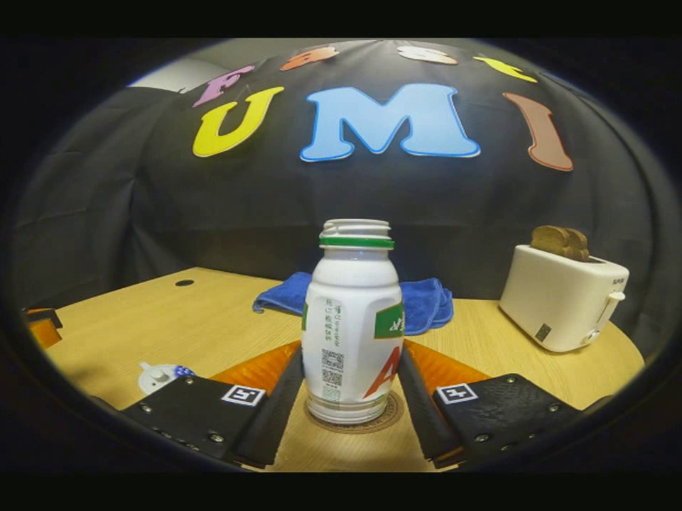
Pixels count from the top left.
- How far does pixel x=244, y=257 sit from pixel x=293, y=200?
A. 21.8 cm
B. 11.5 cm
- A
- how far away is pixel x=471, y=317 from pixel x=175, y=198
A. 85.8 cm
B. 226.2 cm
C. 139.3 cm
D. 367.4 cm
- A
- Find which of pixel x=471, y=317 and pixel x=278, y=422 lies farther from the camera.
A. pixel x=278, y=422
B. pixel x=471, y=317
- B
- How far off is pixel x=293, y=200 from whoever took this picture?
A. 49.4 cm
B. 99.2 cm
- A
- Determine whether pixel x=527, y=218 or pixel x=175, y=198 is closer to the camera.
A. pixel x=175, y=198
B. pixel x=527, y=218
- B
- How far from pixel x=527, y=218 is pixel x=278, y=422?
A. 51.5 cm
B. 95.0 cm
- A
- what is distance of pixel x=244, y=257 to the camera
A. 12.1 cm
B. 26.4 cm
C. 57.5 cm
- C
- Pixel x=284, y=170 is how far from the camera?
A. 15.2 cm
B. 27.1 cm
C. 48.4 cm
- C
